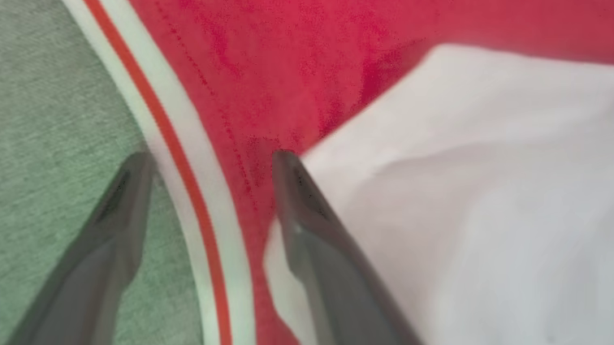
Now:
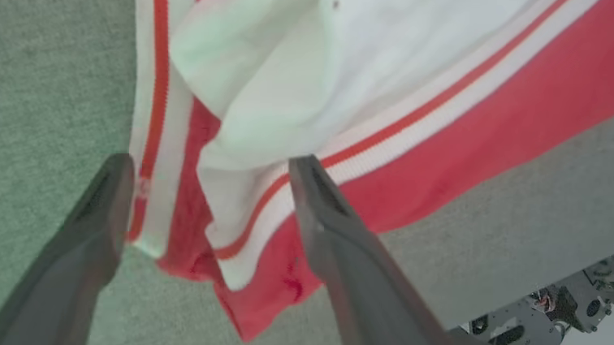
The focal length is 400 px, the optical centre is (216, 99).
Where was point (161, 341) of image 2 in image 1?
out of view
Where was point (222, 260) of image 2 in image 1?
out of view
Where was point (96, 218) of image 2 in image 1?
on the gripper
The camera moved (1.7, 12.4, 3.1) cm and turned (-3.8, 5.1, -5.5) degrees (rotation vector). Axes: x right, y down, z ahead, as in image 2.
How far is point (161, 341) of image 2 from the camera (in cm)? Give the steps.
Match in image 1: out of view, so can't triangulate
Estimated depth ≈ 14.2 cm
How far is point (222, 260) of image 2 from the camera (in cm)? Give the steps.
Match in image 1: out of view, so can't triangulate
Estimated depth ≈ 12.7 cm
